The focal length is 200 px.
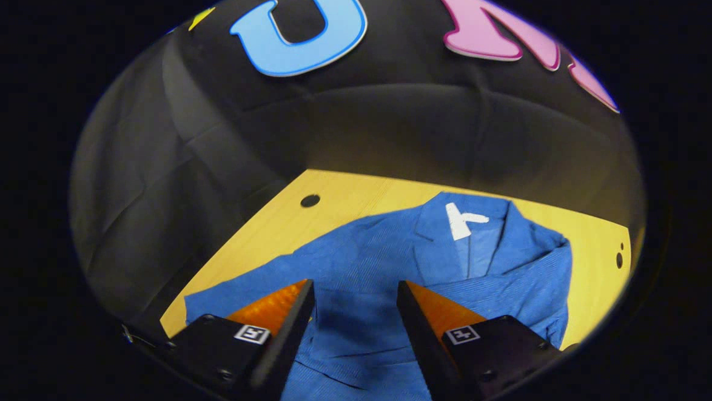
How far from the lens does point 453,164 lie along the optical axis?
0.35 meters

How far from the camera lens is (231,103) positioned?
433mm

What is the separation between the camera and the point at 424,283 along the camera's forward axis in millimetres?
209

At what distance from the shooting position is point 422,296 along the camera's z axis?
110mm

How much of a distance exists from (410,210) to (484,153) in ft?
0.64

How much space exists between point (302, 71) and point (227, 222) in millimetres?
799

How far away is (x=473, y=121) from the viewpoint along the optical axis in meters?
0.26

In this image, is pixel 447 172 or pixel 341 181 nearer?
pixel 447 172

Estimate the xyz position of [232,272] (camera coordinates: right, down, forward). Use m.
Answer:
(-0.235, 0.154, 0.290)

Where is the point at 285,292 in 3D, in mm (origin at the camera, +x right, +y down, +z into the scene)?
(-49, 72, 113)

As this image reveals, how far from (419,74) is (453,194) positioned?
0.846 ft

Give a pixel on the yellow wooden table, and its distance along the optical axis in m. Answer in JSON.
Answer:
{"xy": [348, 198], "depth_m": 0.425}

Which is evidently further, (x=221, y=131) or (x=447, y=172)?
(x=221, y=131)

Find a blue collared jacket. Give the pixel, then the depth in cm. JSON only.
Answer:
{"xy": [379, 271], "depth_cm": 24.0}

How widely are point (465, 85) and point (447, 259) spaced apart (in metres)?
0.30

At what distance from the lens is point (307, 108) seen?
0.39 m

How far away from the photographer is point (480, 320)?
6.9 centimetres

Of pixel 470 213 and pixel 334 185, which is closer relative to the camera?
pixel 470 213

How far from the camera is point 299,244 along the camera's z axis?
33.0 centimetres
